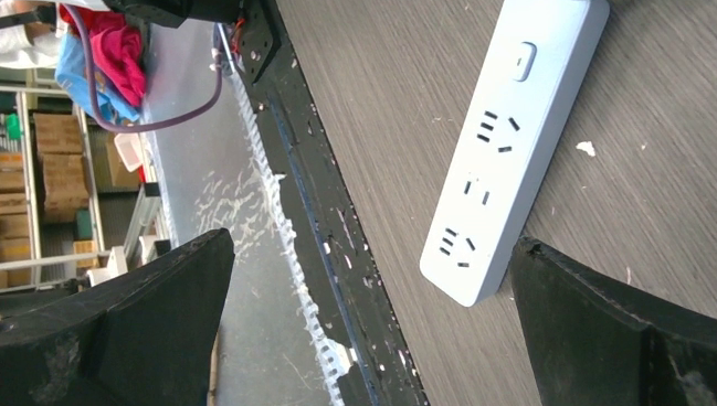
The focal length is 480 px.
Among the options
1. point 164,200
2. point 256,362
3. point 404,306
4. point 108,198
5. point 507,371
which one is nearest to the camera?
point 507,371

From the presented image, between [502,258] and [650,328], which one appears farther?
[502,258]

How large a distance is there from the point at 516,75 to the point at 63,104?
16.214 feet

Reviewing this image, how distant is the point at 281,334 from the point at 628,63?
421mm

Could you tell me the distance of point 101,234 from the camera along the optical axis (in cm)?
377.1

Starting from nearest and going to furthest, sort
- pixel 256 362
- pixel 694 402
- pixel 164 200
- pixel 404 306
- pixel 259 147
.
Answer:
1. pixel 694 402
2. pixel 404 306
3. pixel 259 147
4. pixel 256 362
5. pixel 164 200

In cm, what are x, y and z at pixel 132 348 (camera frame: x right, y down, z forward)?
(-4.4, 2.9, 9.6)

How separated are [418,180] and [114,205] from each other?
4.166m

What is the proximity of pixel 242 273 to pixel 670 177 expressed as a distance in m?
0.485

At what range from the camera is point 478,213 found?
0.254 metres

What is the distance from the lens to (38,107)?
13.703ft

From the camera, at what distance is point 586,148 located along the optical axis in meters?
0.232

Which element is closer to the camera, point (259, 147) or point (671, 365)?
point (671, 365)

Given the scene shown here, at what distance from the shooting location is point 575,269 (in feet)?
0.350

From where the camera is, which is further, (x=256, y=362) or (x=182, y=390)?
(x=256, y=362)

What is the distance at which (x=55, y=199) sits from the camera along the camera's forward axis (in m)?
3.725

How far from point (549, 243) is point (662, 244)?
0.056 metres

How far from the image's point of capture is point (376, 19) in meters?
0.357

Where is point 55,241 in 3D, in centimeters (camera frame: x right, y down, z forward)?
(-230.3, 28.8, 372.6)

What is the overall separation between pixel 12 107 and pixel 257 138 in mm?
4571

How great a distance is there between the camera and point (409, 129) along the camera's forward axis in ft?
1.104

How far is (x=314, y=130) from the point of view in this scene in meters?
0.439

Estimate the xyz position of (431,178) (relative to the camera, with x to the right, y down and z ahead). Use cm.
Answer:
(5.0, -1.7, 32.2)
